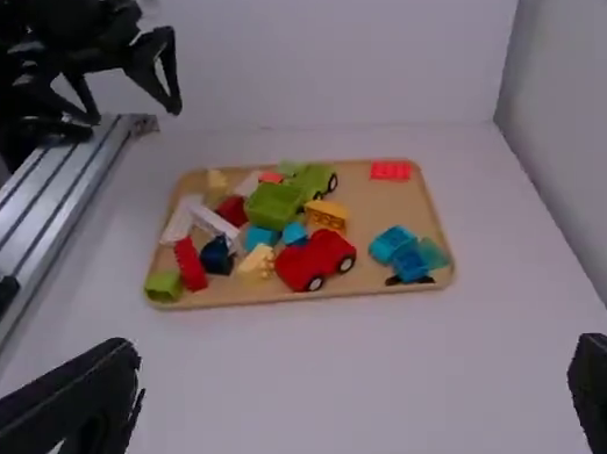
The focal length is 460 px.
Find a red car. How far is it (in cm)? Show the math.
Position in the image: (304, 267)
Edges: (282, 280), (347, 240)
Size in the image = √((347 - 282)² + (280 - 240)²) = 76 px
Physical size ≈ 9.4 cm
Depth = focal length × physical size / size in the image = 460 × 9.4 / 76 = 56.9 cm
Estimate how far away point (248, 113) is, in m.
0.826
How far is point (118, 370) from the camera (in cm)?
8.7
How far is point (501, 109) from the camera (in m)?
0.883
